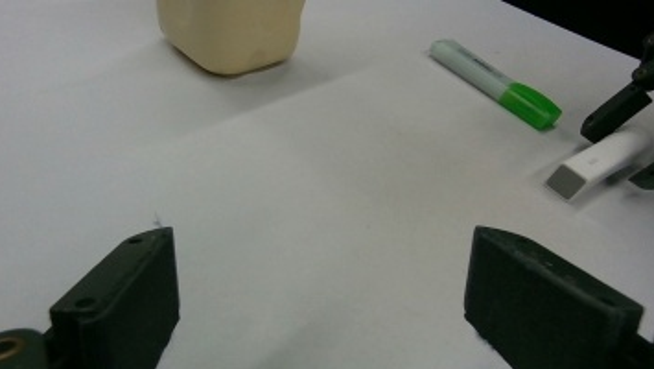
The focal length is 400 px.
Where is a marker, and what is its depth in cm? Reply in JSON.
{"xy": [516, 96], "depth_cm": 30.7}
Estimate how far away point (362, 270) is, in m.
0.187
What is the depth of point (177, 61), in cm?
28.6
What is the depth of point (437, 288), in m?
0.187
